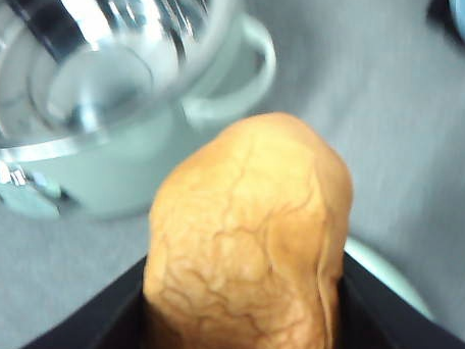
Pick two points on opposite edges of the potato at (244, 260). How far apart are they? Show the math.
Actual size ≈ 4.2 cm
Edges: (148, 252), (341, 268)
Size in the image = √((341 − 148)² + (268 − 252)²) = 194 px
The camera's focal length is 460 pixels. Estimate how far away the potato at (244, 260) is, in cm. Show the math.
Depth = focal length × actual size ÷ size in the image = 460 × 4.2 ÷ 194 = 10.0 cm
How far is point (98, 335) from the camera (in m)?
0.08
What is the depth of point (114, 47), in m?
0.41
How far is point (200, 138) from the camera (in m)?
0.31
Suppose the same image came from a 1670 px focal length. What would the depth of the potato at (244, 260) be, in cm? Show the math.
Depth = focal length × actual size ÷ size in the image = 1670 × 4.2 ÷ 194 = 36.2 cm
